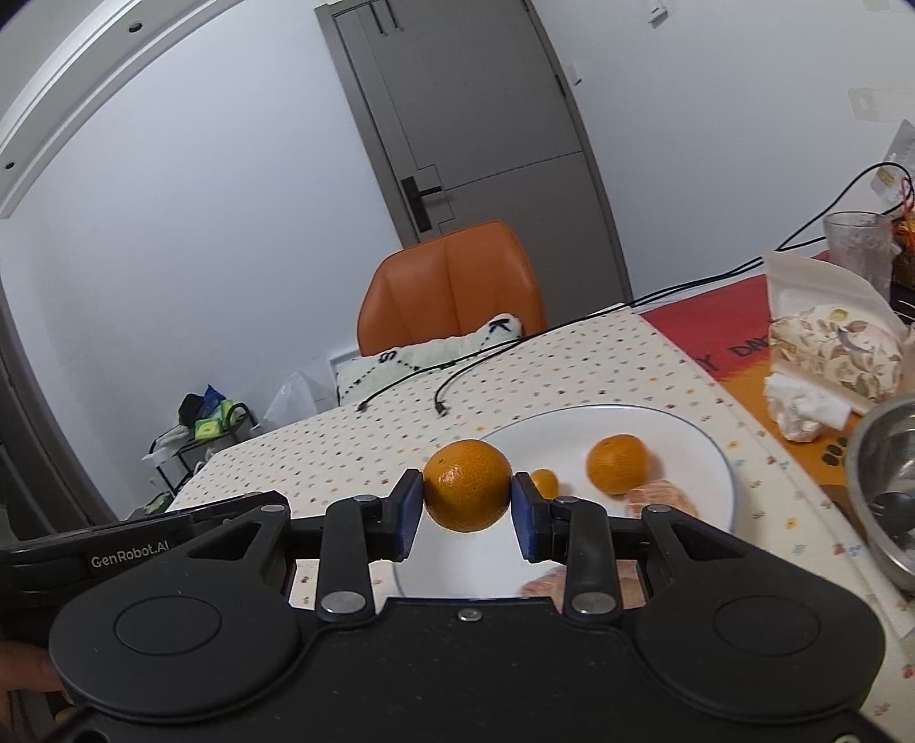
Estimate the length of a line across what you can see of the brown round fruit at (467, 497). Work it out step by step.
True size ≈ 3.1 cm
Endpoints: (467, 440), (467, 531)
Size in the image = 531 − 440 = 91 px
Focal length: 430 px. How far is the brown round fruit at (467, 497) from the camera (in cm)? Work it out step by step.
Distance = focal length × true size ÷ size in the image = 430 × 3.1 ÷ 91 = 14.6 cm
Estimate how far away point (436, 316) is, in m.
1.02
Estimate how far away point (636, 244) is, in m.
1.56
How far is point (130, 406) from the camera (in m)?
1.89
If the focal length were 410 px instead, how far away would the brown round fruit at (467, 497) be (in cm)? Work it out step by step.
Distance = focal length × true size ÷ size in the image = 410 × 3.1 ÷ 91 = 14.0 cm
